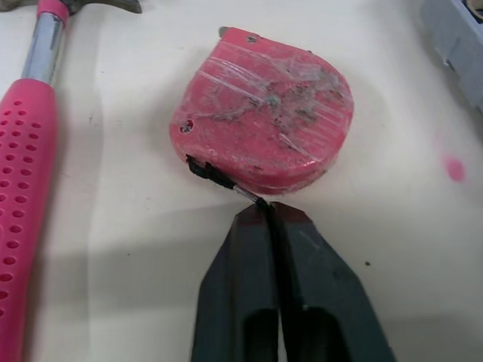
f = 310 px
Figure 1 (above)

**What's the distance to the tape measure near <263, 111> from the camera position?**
around 9.9 cm

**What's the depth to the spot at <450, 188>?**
around 10.3 cm

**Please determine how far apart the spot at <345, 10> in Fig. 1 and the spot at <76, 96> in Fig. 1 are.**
around 12.2 cm

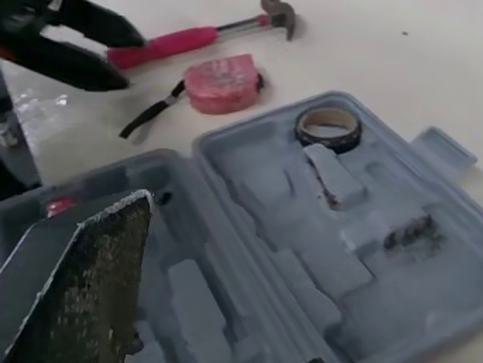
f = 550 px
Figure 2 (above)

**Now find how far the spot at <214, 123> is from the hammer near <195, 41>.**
around 12.2 cm

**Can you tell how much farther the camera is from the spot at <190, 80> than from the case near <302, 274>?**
around 15.8 cm

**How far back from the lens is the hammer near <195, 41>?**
around 49.6 cm

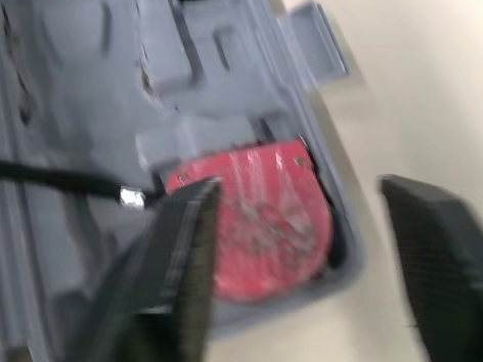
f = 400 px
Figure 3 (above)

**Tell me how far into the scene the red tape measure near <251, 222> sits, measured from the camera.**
around 15.0 cm

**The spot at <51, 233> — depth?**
around 14.7 cm

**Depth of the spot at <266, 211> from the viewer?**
around 15.2 cm

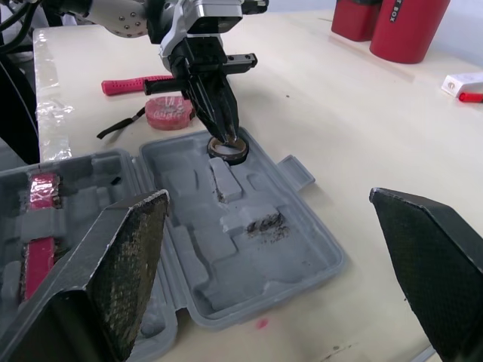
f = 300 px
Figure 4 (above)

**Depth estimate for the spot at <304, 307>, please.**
around 20.1 cm

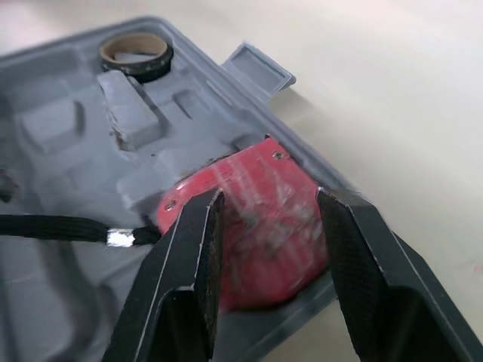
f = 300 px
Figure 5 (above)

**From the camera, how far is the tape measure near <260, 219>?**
around 10.1 cm

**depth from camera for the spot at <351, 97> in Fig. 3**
around 18.1 cm

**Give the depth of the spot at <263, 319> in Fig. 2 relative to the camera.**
around 25.4 cm

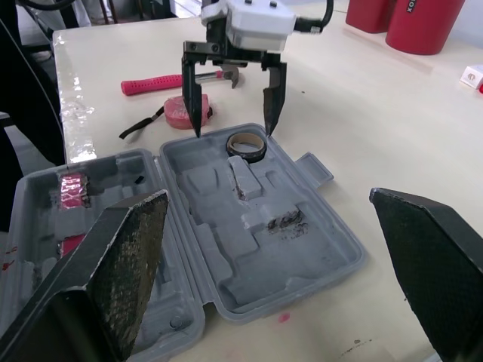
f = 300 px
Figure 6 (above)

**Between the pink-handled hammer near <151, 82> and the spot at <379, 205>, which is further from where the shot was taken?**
the pink-handled hammer near <151, 82>

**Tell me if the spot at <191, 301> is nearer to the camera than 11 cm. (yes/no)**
no

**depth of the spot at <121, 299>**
around 6.4 cm

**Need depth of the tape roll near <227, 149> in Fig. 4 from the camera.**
around 30.4 cm

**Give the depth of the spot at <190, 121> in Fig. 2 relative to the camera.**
around 41.4 cm

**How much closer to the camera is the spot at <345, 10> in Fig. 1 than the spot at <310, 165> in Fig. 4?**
17.0 cm

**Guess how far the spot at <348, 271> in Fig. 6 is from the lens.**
around 21.2 cm

